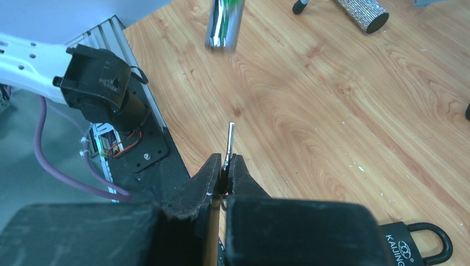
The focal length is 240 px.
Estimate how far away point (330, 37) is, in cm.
41.1
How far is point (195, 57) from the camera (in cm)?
46.1
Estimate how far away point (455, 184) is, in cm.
28.6
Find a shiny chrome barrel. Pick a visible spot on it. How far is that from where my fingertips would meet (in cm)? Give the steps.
Where the fingertips would meet: pixel (223, 160), depth ~ 14.9 cm
Shiny chrome barrel: pixel (225, 14), depth ~ 14.6 cm
Forward = object depth - fingertip depth = 14.6 - 14.9 = -0.3 cm
Right of the fingertips ~ 0.2 cm
Down from the fingertips ~ -9.1 cm
Distance = sqrt(forward**2 + right**2 + down**2) = sqrt((-0.3)**2 + 0.2**2 + (-9.1)**2) = 9.1 cm
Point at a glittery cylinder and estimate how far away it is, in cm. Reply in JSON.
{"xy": [366, 11], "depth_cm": 37.5}
